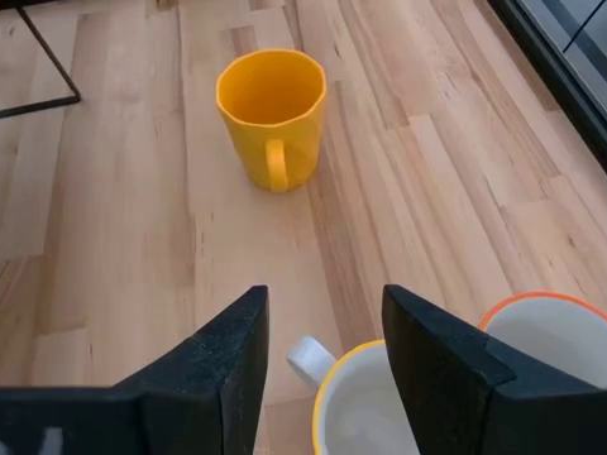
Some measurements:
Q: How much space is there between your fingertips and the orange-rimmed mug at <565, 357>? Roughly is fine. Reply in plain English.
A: 20 centimeters away.
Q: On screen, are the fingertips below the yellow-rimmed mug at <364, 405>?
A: No.
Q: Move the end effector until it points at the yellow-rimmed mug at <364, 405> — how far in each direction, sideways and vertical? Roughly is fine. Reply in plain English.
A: Roughly 4 centimeters right and 17 centimeters down.
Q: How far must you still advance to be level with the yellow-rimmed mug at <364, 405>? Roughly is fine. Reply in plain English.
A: 14 centimeters in the pointing direction.
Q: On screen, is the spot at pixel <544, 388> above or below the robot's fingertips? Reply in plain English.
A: The spot at pixel <544, 388> appears below the robot's fingertips in the image.
